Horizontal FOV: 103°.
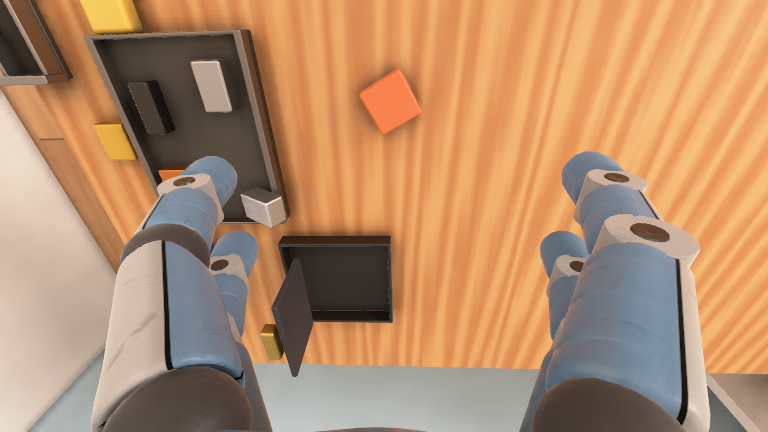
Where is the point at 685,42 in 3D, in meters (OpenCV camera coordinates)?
(0.298, -0.171, 0.304)

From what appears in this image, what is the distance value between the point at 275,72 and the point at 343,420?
4.049ft

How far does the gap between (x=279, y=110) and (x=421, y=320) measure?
15.36 inches

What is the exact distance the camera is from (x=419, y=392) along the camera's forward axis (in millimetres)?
1235

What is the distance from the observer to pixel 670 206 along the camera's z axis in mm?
395

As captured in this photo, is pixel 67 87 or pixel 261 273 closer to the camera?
pixel 67 87

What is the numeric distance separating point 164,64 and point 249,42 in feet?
0.32

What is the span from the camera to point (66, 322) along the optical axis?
4.260ft

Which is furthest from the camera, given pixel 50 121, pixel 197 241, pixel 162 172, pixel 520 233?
pixel 50 121

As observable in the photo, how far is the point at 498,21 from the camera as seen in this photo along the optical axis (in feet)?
0.99

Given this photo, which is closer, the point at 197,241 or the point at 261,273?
the point at 197,241

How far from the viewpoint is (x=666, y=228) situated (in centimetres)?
7.2

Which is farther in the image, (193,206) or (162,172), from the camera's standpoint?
(162,172)

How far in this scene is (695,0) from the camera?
287 mm

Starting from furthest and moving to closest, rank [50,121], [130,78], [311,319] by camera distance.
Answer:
[50,121] → [311,319] → [130,78]

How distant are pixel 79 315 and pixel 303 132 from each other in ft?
5.48

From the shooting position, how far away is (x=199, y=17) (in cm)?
31.3

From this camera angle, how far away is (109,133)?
363 millimetres

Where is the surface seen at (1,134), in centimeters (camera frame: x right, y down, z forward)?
(-135.4, -28.9, 109.1)

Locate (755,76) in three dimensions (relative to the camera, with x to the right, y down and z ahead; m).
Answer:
(0.382, -0.143, 0.316)

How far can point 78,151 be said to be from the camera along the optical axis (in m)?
0.39

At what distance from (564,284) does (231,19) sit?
373mm

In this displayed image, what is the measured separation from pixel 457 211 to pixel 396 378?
3.649ft
